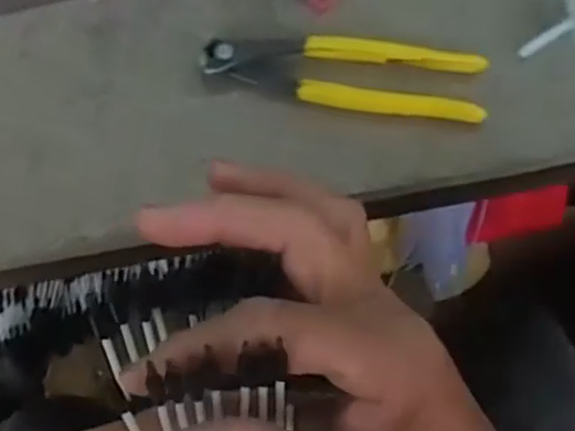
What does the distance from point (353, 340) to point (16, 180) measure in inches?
10.39

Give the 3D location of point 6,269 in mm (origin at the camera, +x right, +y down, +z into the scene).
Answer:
(-152, 29, 359)

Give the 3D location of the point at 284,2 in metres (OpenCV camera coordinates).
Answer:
(-0.002, -0.136, 0.432)

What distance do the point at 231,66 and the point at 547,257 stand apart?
929 millimetres

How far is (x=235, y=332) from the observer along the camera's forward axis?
17.6 centimetres

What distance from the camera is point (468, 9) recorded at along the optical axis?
0.431 metres

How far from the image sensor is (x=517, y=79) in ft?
1.345

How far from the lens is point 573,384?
0.536 metres

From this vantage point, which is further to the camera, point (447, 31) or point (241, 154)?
point (447, 31)

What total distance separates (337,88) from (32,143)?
7.07 inches

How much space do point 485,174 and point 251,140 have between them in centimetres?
13.3

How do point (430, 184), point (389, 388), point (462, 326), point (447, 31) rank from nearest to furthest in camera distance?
1. point (389, 388)
2. point (430, 184)
3. point (447, 31)
4. point (462, 326)

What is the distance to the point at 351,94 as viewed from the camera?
1.291 feet

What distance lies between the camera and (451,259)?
903mm

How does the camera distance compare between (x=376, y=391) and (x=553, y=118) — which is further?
(x=553, y=118)

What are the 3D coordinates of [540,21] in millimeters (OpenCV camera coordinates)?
(156, -120, 425)

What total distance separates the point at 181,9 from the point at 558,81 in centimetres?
23.7

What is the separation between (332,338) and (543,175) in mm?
261

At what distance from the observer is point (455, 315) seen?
4.044 ft

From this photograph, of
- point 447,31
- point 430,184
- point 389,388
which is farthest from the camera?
point 447,31

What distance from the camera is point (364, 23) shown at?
42.3 centimetres

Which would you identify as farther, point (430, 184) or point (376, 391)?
point (430, 184)

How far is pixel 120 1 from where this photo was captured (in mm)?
437
